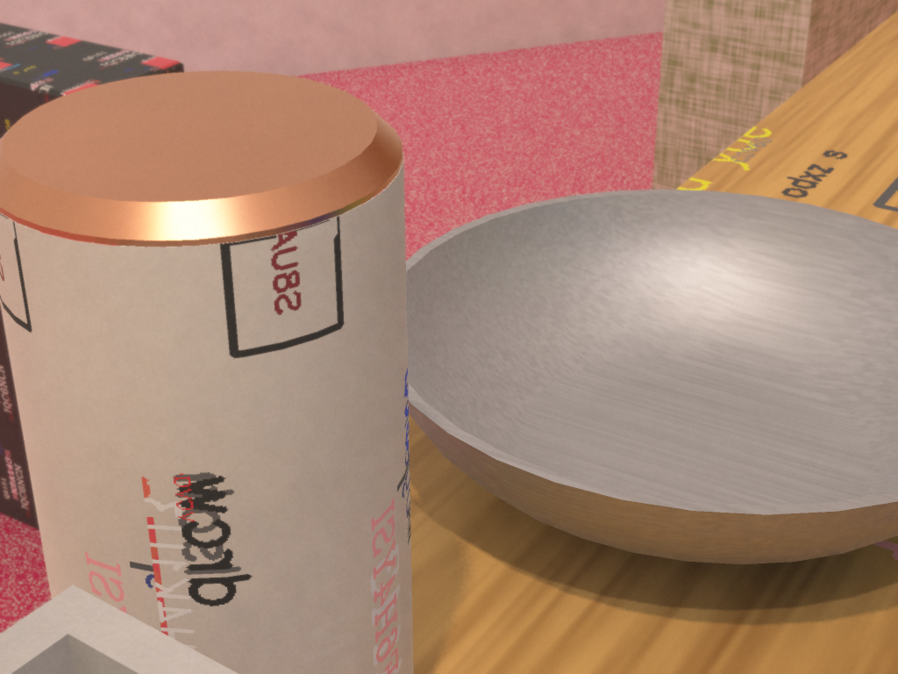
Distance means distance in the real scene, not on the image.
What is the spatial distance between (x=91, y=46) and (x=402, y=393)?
1.367 metres

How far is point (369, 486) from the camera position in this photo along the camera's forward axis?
0.766 feet

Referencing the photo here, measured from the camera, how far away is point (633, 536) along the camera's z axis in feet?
0.942

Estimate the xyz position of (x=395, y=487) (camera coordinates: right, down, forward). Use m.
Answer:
(-0.009, 0.026, 0.243)

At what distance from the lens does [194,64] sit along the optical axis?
10.377 ft

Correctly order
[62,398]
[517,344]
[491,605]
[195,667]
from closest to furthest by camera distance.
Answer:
[195,667] → [62,398] → [491,605] → [517,344]

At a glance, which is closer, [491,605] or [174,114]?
[174,114]

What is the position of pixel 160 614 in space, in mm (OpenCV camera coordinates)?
(-46, 45, 229)

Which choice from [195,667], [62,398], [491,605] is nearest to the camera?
[195,667]

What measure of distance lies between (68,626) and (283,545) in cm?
4.4

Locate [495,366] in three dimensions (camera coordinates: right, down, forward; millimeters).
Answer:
(13, 8, 379)

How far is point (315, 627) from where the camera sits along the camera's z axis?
0.236 m

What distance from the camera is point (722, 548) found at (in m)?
0.285

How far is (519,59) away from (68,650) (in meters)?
3.258

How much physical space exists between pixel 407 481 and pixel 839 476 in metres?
0.140

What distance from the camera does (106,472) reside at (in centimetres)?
21.8

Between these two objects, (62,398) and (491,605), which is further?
(491,605)

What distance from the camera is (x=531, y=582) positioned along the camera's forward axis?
0.318 m

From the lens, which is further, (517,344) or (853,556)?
(517,344)

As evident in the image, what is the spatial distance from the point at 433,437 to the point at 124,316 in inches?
4.63

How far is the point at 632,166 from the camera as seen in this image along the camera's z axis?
9.091 ft

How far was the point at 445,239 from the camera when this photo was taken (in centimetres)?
38.3

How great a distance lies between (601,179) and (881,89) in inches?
83.24
